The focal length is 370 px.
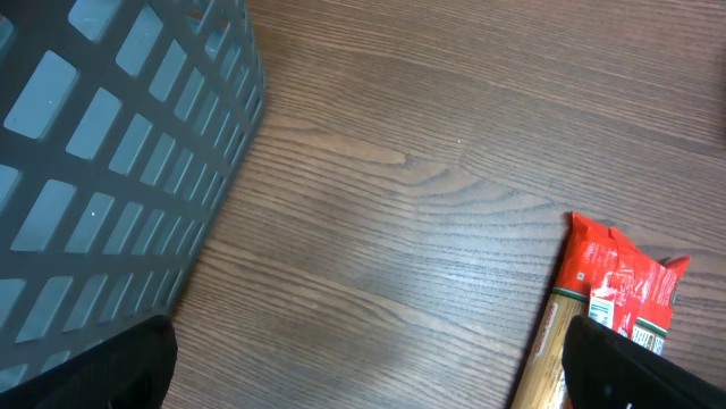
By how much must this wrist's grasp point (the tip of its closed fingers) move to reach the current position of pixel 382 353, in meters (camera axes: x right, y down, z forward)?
(0.015, 0.084, 0.199)

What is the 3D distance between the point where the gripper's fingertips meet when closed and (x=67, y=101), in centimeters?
12.1

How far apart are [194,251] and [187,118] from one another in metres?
0.121

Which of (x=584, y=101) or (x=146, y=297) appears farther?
(x=584, y=101)

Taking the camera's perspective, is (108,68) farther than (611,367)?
Yes

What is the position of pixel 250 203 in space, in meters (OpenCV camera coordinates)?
(-0.099, -0.002, 0.318)

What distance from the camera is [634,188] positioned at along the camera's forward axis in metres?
0.316

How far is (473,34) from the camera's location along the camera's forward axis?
34.6 cm

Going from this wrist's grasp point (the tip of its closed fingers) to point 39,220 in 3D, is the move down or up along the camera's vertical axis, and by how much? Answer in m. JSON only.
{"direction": "up", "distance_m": 0.029}

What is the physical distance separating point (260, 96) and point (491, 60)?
212 mm

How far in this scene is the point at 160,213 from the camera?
0.202 meters

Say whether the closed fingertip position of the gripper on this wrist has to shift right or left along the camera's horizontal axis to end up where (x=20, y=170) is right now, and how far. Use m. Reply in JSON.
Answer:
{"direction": "left", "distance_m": 0.107}

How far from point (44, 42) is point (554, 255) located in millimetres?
333

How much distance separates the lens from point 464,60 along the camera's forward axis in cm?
34.1

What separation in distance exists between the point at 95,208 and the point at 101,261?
3.0 cm

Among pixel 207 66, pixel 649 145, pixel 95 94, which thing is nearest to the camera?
pixel 95 94

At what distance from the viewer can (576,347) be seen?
0.274 ft

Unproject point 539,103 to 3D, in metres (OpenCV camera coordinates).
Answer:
(0.158, -0.092, 0.332)

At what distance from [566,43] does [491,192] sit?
16.4 cm

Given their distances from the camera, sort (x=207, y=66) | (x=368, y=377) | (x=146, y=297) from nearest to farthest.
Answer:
(x=207, y=66) → (x=146, y=297) → (x=368, y=377)

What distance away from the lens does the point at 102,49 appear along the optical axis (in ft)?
0.415

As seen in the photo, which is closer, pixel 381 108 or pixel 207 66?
pixel 207 66

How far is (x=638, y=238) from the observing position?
30.8cm

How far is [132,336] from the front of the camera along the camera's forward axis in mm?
78

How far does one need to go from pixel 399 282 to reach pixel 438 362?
0.229ft

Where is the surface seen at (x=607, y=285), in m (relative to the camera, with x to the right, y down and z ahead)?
(0.176, 0.058, 0.265)

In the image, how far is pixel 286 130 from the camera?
1.083 feet
